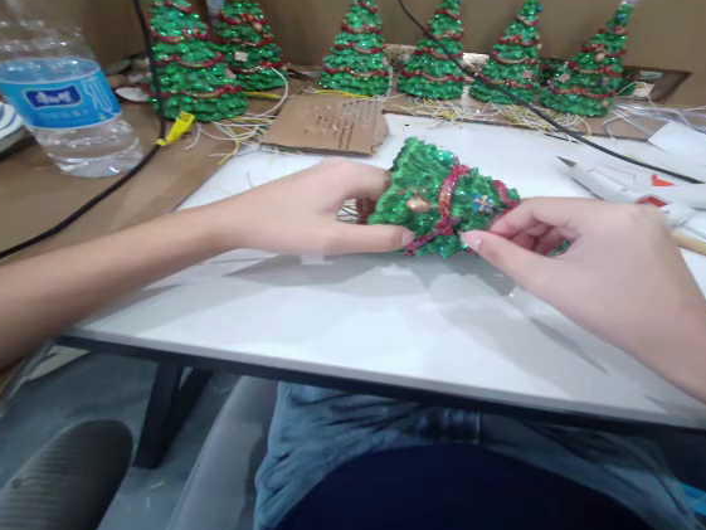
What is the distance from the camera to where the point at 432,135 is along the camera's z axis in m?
0.431

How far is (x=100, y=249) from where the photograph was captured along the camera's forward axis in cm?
20.5

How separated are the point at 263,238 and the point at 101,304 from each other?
87mm

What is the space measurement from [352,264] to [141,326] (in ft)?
0.415

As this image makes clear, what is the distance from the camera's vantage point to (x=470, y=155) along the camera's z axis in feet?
1.320

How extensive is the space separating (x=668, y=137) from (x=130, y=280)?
1.893 feet

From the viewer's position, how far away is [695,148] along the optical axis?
402mm

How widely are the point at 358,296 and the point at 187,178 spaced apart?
206 mm

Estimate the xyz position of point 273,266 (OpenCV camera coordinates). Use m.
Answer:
(-0.051, 0.000, 0.275)

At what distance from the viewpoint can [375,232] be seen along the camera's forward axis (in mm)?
205

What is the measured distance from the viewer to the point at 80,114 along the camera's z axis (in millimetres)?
275

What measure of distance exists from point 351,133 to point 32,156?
293 mm

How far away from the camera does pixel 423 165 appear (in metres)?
0.217

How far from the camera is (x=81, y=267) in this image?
204 mm

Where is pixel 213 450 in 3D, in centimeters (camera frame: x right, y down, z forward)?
(-14.6, 25.7, 50.7)

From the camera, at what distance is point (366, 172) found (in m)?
0.212

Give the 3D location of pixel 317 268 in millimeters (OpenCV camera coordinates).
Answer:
(-22, 2, 272)

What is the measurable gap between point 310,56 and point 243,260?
1.693 feet
